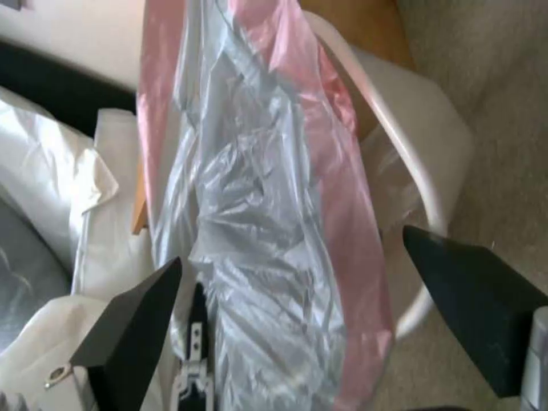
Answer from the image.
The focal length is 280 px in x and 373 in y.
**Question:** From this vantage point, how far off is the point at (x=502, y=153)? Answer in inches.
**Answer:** I'd estimate 16.2 inches.

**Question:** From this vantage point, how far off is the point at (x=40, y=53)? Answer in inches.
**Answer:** I'd estimate 24.3 inches.

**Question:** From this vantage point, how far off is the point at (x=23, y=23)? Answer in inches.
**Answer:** I'd estimate 22.3 inches.

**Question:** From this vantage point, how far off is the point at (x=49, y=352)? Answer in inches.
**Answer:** I'd estimate 15.6 inches.

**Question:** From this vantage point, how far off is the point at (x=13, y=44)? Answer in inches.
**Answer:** I'd estimate 23.3 inches.

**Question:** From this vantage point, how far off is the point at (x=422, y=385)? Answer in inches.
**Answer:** I'd estimate 18.4 inches.

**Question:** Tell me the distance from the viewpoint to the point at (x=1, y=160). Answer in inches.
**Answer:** It's roughly 22.6 inches from the lens.

